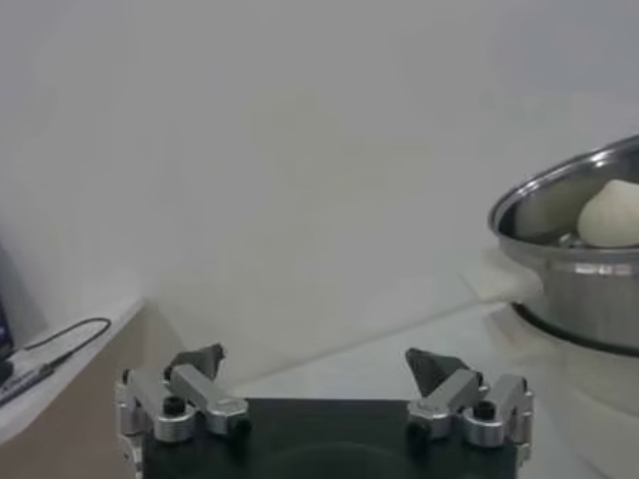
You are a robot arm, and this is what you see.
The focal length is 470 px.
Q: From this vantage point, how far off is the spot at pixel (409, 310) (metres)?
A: Roughly 0.755 m
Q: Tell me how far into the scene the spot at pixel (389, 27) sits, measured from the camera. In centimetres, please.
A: Roughly 66.2 cm
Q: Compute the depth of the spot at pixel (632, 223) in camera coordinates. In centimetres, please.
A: Roughly 43.2 cm
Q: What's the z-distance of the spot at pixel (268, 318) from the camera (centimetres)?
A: Roughly 76.9 cm
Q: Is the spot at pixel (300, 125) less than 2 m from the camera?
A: Yes
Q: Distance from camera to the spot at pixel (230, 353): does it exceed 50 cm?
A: Yes
